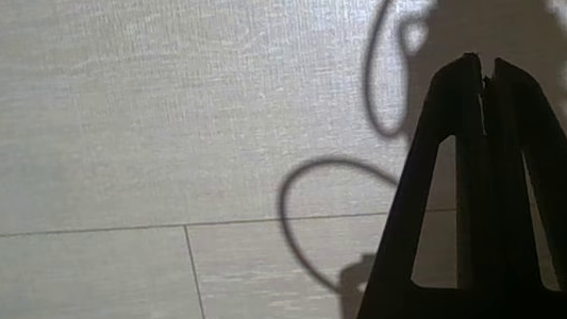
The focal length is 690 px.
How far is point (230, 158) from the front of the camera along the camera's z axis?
0.508 meters

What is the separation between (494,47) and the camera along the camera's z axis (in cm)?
44.1

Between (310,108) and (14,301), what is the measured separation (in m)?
0.288

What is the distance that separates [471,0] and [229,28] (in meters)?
0.162

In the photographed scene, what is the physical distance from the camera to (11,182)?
0.552 meters

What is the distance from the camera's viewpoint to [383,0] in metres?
0.445

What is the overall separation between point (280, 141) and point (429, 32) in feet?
0.426

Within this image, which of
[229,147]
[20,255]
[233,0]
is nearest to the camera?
[233,0]

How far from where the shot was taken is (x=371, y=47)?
0.458m

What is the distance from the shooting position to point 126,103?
50.8cm

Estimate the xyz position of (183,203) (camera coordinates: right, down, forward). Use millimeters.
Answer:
(-69, 31, 530)

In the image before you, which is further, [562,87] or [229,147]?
[229,147]

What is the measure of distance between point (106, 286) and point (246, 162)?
0.156 metres

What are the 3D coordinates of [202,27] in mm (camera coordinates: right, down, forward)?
(-52, -89, 477)

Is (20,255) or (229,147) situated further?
(20,255)

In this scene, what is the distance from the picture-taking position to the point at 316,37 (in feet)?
1.520

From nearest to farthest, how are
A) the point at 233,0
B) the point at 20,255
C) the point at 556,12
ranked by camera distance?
the point at 556,12 → the point at 233,0 → the point at 20,255

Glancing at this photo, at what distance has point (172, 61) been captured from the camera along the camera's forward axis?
1.606ft

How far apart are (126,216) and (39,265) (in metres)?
0.084

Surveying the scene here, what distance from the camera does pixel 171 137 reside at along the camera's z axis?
1.677 feet

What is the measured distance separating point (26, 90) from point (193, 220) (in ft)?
0.478

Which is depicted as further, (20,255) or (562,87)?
(20,255)

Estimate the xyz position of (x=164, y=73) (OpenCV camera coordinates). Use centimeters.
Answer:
(-7.9, -5.9, 49.4)
